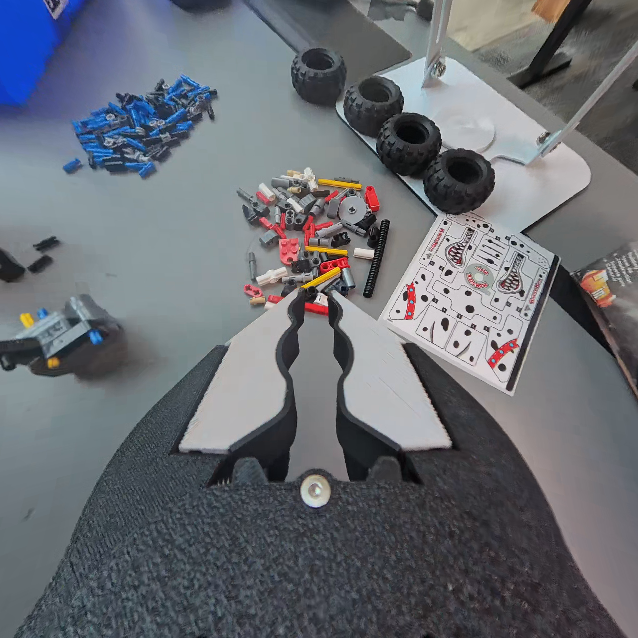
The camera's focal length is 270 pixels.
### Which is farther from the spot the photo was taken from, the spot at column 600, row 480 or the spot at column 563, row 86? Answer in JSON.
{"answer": "spot at column 563, row 86"}

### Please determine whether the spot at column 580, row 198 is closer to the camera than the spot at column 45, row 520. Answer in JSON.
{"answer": false}

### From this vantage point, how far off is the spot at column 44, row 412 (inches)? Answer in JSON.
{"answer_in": 6.9}

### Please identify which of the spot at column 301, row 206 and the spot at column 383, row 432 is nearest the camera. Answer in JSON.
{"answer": "spot at column 383, row 432"}

